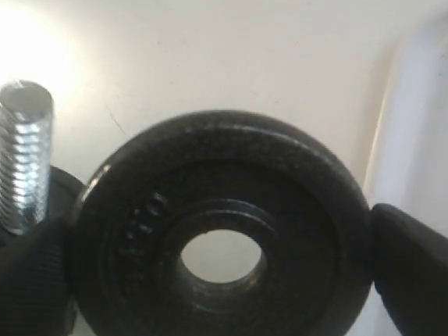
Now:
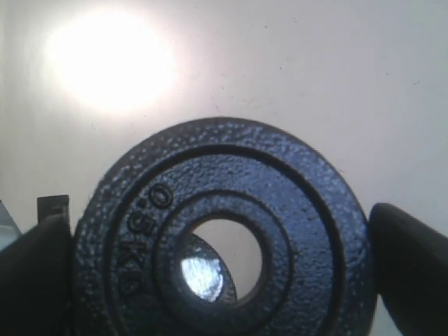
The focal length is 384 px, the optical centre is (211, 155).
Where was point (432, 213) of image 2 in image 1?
hidden
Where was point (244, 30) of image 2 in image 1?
[140, 45]
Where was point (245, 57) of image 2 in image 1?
[140, 70]
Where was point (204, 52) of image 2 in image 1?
[100, 62]
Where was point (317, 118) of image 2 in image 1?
hidden
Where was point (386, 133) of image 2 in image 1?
hidden
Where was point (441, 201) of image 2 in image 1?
hidden
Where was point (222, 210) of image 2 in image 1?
moved
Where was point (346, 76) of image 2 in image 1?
[224, 94]
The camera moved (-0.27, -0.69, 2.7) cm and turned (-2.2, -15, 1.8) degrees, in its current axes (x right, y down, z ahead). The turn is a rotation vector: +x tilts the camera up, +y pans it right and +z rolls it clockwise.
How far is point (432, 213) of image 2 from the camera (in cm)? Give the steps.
In image 1: hidden, so can't triangulate
Estimated depth ≈ 19.4 cm
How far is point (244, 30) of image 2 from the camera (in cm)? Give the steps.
In image 1: (140, 45)
Lens distortion: small
Corrected for the turn = (140, 45) rotated by (2.2, 15, -1.8) degrees = (238, 31)
Parallax in x = 238 − 244 = -6 px, too small to triangulate
Estimated depth ≈ 30.4 cm
